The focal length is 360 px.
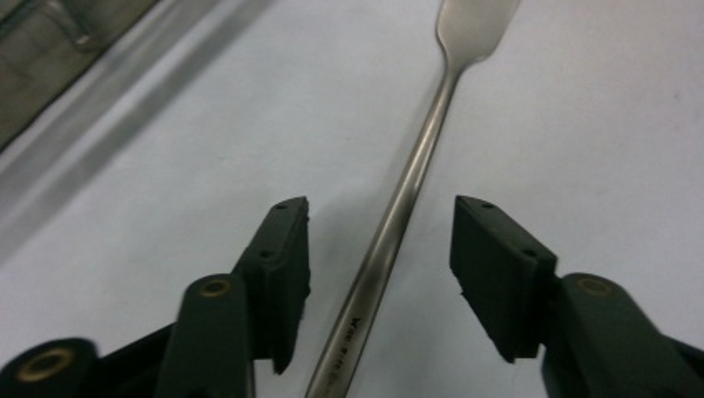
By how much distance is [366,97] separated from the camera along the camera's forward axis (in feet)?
0.402

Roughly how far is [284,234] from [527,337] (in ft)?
0.176

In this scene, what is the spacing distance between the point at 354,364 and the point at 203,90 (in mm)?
106

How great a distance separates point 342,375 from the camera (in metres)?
0.122

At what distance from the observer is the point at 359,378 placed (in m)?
0.122

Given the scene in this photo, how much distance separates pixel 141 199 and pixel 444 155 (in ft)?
0.339

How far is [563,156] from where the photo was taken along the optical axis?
0.409ft

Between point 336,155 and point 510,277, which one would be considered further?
point 336,155

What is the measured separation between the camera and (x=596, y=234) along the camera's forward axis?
12.5cm

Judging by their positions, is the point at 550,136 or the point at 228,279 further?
the point at 550,136

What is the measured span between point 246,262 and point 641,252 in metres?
0.135

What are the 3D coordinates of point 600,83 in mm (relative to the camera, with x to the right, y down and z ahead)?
(88, -40, 125)

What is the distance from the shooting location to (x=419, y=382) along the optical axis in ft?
0.402

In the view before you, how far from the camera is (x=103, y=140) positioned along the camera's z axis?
119 millimetres

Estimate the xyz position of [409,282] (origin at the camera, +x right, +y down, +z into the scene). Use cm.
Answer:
(2.0, 2.9, 12.3)

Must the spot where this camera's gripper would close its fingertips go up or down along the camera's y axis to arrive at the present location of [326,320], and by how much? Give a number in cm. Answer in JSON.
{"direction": "down", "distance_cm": 3.5}

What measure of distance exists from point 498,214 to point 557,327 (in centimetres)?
2.9

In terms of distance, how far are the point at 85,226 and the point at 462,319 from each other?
5.16 inches

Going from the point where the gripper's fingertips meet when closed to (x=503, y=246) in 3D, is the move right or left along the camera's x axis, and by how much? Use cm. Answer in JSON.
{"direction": "right", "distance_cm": 2.1}

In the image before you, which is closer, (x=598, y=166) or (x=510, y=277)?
(x=510, y=277)

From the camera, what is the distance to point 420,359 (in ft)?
0.403

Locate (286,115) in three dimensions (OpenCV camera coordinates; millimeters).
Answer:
(-22, -28, 122)

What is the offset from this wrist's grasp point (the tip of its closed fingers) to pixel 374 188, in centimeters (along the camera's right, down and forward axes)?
(-0.3, -1.0, 1.0)

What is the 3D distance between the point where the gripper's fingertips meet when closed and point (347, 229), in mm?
15

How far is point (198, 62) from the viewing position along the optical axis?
121mm
